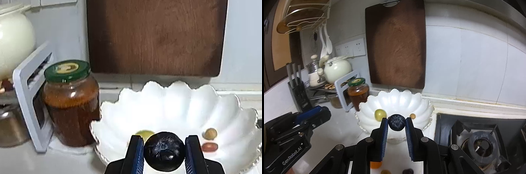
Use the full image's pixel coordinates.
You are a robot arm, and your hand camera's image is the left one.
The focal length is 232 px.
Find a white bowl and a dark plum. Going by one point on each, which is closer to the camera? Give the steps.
White bowl: pixel (185, 102), depth ≈ 49.1 cm
Dark plum: pixel (165, 152), depth ≈ 11.3 cm
Depths: 11.3 < 49.1
Closer to the camera: dark plum
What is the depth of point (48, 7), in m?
0.43
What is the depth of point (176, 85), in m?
0.50
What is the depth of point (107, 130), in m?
0.38
